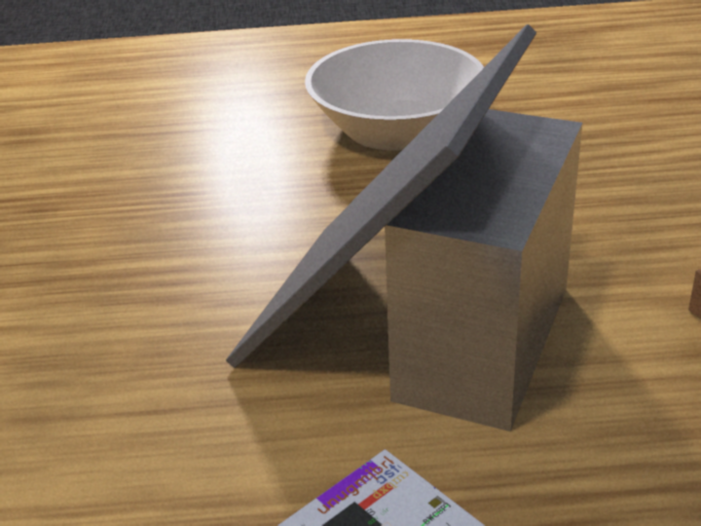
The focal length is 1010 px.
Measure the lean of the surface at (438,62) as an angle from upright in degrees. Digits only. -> 33
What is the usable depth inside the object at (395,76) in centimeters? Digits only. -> 3
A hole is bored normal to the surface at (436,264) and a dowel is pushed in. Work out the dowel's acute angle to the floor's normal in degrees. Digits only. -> 90
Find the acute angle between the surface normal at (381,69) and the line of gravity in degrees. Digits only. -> 55
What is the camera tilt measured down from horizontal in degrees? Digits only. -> 36
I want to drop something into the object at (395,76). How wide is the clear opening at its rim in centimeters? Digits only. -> 10
